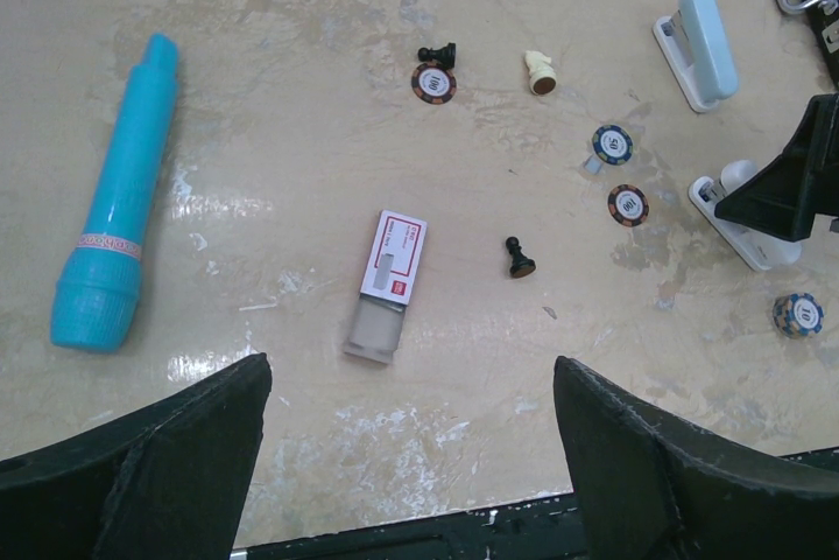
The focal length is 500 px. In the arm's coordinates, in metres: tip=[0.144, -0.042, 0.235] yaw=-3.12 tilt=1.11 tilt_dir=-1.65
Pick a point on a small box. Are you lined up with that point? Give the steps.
Small box: pixel (401, 230)
Going straight down, the gripper lands at: (362, 395)
Error right in the picture ≈ 0.024 m
Error up in the picture ≈ 0.123 m
Picture right, in the arm's axes = (cos(yaw), sin(yaw)) = (cos(-3.12), sin(-3.12)) = (-1.000, -0.022)
Picture up, in the arm's axes = (-sin(yaw), cos(yaw)) = (0.022, -1.000)
Move = error right × picture right + error up × picture up = 0.024 × (-1.000, -0.022) + 0.123 × (0.022, -1.000) = (-0.021, -0.124) m
Target = tip + move = (0.144, -0.042) + (-0.021, -0.124) = (0.123, -0.166) m
Distance to move = √((-0.021)² + (-0.124)²) = 0.126 m
Lined up (within 0.02 m)? 0.126 ≥ 0.02, so no
